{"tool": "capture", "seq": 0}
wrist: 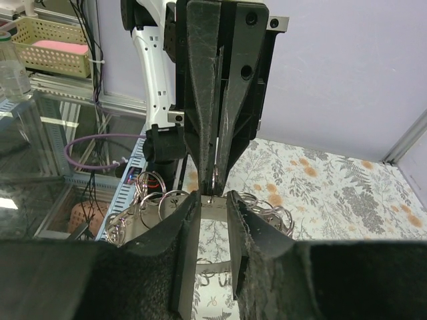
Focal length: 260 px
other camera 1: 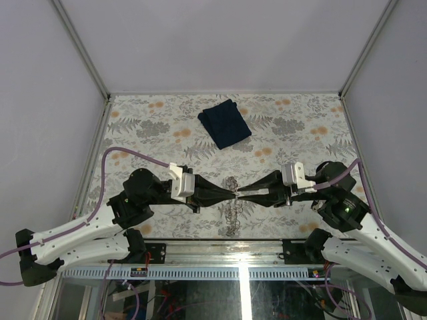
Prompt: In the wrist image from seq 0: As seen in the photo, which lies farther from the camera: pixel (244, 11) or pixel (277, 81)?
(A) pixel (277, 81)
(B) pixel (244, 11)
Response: (A) pixel (277, 81)

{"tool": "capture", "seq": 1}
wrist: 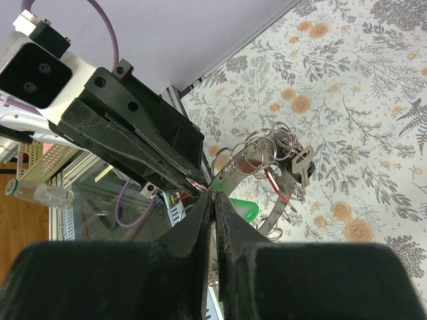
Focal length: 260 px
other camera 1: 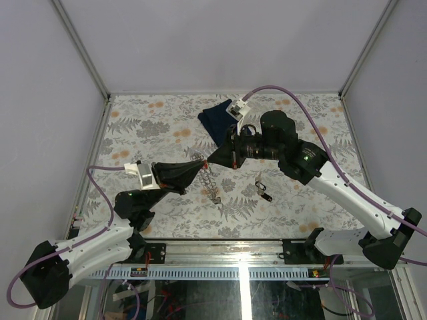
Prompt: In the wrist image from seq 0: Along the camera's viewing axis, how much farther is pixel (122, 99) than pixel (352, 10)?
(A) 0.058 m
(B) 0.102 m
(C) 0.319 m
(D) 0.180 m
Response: (D) 0.180 m

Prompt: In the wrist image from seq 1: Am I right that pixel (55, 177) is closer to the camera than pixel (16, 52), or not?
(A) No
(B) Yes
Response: (A) No

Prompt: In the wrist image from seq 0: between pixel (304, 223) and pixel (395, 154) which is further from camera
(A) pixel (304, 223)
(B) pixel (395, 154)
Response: (B) pixel (395, 154)

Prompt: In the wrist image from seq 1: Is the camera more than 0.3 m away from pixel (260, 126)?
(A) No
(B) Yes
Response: (B) Yes

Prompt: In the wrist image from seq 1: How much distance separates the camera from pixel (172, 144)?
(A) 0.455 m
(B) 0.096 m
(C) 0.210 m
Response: (C) 0.210 m

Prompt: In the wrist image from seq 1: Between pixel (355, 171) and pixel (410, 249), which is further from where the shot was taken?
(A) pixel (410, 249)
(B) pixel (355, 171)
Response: (B) pixel (355, 171)

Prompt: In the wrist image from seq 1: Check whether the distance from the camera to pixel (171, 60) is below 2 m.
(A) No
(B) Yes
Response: (B) Yes

